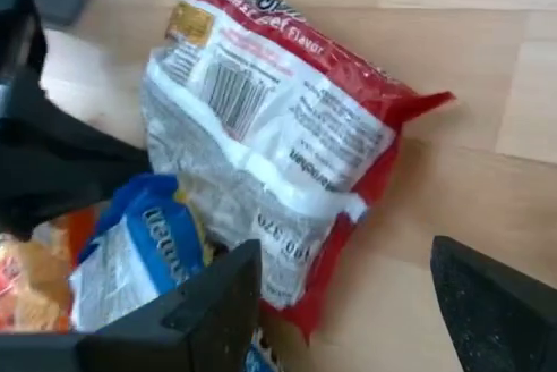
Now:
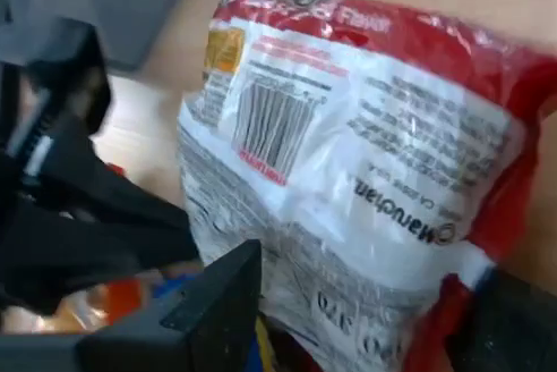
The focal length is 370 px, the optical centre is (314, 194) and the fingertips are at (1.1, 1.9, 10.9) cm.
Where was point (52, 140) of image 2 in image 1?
[7, 87]
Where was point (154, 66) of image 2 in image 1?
[90, 22]
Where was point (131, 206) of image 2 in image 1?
[92, 145]
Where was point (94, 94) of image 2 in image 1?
[30, 41]
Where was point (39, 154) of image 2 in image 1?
out of view
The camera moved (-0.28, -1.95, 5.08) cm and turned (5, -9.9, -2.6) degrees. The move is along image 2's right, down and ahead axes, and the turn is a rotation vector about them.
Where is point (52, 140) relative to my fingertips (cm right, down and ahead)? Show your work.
Match in image 1: (7, 87)
Lens distortion: small
With the camera's turn undone = (7, 87) rotated by (-5, 9.9, 2.6) degrees = (111, 120)
Shift in x = 111 - 52 = 59 px
Pixels from centre = 111 - 314 = -203 px
Depth = (focal length · move right - pixels from centre · move ahead) / shift = (370 · (-0.28) - (-203) · 5.08) / 59 = (-103.6 - (-1031.24)) / 59 = 927.64 / 59 = 15.7 cm
Right of the camera ≈ -11.3 cm
Down from the camera ≈ -2.3 cm
Offset = (right, down, depth) - fingertips = (-11.3, -2.3, 15.7) - (1.1, 1.9, 10.9) = (-12.4, -4.2, 4.8) cm
Is that point where the fingertips would close? no
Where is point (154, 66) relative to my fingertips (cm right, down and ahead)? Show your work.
Match in image 1: (90, 22)
Lens distortion: small
With the camera's turn undone = (90, 22) rotated by (-5, 9.9, 2.6) degrees = (182, 64)
Shift in x = 182 - 154 = 28 px
Pixels from centre = 182 - 314 = -132 px
Depth = (focal length · move right - pixels from centre · move ahead) / shift = (370 · (-0.28) - (-132) · 5.08) / 28 = (-103.6 - (-670.56)) / 28 = 566.96 / 28 = 20.2 cm
Right of the camera = (x - centre x) · depth / focal length = (154 - 314) · 20.2 / 370 = -8.7 cm
Down from the camera = (y - centre y) · depth / focal length = (66 - 194) · 20.2 / 370 = -7.0 cm
Offset = (right, down, depth) - fingertips = (-8.7, -7.0, 20.2) - (1.1, 1.9, 10.9) = (-9.8, -8.9, 9.3) cm
Is that point where the fingertips would close? no
